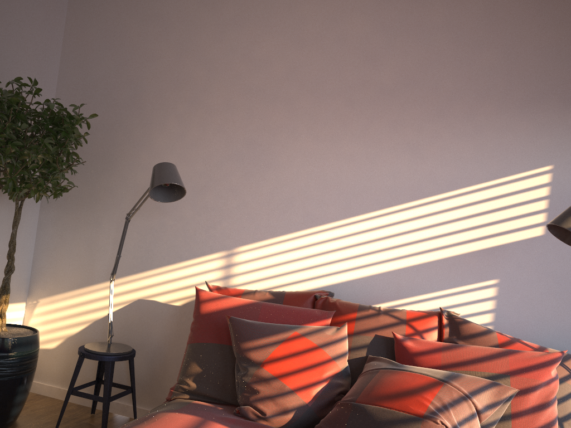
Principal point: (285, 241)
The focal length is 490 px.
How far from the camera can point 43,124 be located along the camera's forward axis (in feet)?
9.38

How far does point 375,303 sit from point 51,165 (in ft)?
6.66

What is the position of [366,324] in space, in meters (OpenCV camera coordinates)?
(0.41, 0.43, 2.52)

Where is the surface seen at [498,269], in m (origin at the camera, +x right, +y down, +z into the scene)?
(1.16, 0.15, 2.69)

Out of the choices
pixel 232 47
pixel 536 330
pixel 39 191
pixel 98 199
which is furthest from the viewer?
pixel 98 199

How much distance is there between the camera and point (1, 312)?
2887 millimetres

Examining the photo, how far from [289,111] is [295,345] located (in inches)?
60.0

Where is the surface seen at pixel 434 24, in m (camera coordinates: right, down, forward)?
(0.86, -1.25, 2.85)

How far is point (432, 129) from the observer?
282cm

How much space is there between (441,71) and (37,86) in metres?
2.66

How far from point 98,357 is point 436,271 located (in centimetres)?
199

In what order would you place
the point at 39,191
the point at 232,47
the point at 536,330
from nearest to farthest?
the point at 536,330 < the point at 39,191 < the point at 232,47

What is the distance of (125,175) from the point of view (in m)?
3.37

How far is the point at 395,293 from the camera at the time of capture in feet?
9.30

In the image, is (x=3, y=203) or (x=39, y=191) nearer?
(x=39, y=191)

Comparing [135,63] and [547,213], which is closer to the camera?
[547,213]

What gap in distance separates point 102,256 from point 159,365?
0.84 m

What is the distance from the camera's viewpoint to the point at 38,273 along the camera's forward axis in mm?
3525

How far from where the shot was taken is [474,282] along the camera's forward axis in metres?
2.72

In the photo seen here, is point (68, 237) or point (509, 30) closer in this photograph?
point (509, 30)

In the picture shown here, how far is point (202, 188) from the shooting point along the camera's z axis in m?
3.20

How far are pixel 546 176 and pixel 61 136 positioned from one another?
2721 mm

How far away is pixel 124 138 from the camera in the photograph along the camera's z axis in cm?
338
